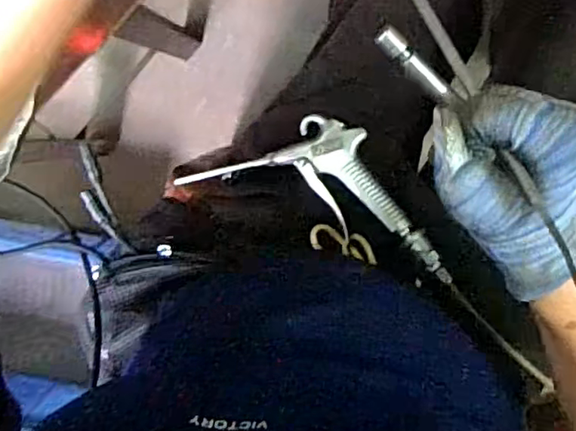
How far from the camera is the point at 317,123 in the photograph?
49.9 centimetres

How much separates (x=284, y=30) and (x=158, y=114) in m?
0.250

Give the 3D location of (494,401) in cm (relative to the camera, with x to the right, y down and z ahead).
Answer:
(15.2, 13.5, 42.8)

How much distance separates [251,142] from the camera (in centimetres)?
54.1

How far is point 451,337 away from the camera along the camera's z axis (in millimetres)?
460

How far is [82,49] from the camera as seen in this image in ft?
1.823

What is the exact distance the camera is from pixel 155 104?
0.966m

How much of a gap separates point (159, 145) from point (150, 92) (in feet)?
0.319

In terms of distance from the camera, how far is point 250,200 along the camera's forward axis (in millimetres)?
508

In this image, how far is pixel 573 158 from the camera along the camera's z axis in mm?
253

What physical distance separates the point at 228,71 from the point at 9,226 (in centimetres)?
42.3

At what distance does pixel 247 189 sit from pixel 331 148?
8.1 cm

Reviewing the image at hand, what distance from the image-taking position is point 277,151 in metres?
0.507

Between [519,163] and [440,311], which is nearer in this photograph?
[519,163]

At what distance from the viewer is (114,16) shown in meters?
0.567

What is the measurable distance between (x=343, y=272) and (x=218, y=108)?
569 mm

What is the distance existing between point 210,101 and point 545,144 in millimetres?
773

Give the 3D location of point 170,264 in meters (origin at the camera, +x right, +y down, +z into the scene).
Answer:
(-0.098, 0.040, 0.508)

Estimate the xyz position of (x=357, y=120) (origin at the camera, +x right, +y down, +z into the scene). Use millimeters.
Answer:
(60, -82, 488)
